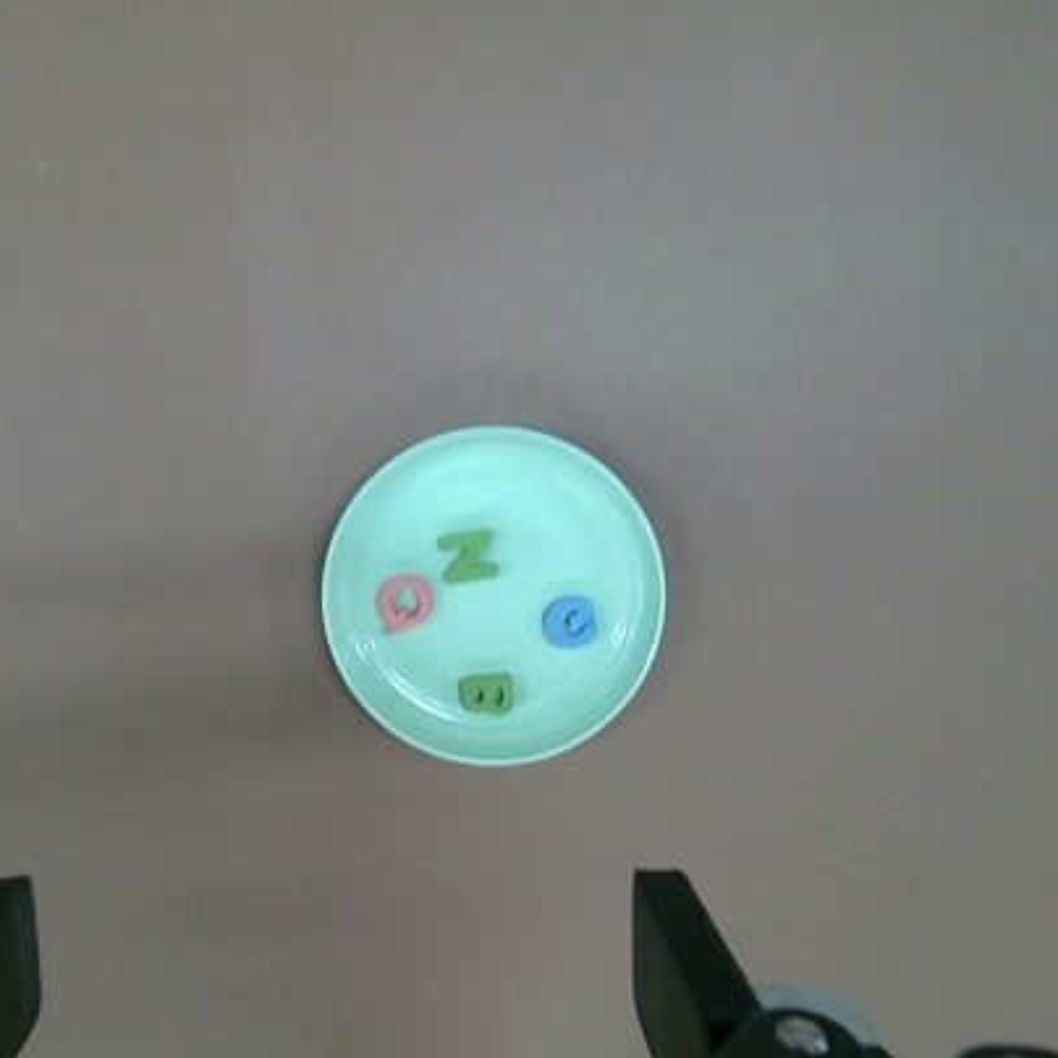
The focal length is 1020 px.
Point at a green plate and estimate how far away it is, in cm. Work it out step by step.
Position in the image: (491, 595)
Opposite edges: (323, 595), (663, 595)
Span in pixels = 663 - 323 = 340 px
True span ~ 19.8 cm
Distance = focal length * true span / span in pixels = 1020 * 19.8 / 340 = 59.4 cm
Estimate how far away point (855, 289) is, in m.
0.581
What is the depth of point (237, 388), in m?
0.607
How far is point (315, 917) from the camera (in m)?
0.641
